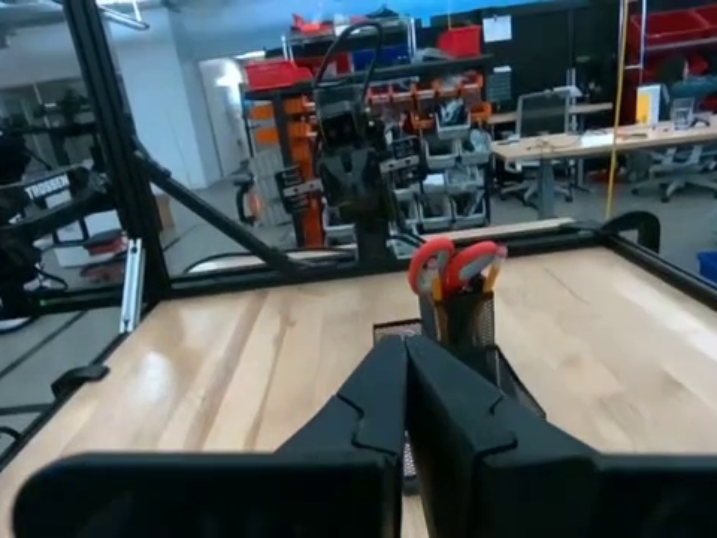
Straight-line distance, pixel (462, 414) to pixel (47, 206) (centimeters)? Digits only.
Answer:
86.5
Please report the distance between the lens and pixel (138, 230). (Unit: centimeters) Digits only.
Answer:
72.1
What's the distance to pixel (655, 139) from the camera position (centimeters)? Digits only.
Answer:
218.4
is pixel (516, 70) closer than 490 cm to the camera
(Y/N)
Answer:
Y
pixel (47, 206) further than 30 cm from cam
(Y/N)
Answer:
Y
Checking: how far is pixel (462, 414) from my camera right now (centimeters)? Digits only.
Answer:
6.8
